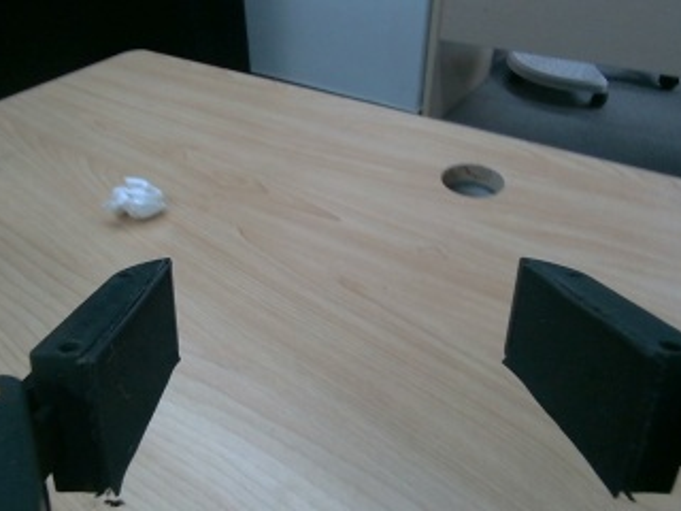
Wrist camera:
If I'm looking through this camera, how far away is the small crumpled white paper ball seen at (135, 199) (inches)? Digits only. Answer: 13.4
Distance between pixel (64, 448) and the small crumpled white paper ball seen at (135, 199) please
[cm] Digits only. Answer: 31.0
